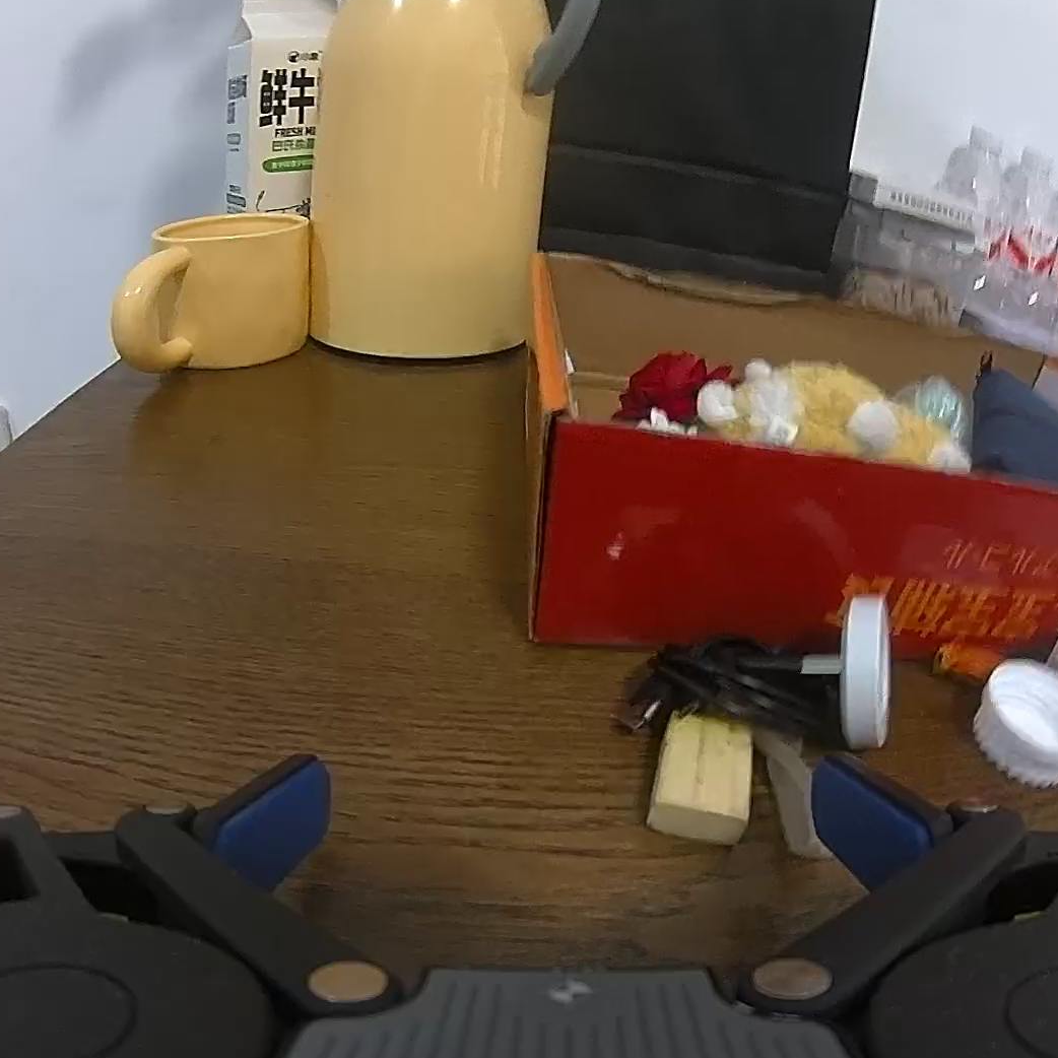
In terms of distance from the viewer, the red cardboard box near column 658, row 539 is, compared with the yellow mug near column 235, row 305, closer.
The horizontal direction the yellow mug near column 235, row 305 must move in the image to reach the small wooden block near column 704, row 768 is right.
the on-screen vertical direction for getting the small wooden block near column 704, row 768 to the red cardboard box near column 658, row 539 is up
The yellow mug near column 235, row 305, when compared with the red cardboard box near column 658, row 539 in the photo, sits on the left.
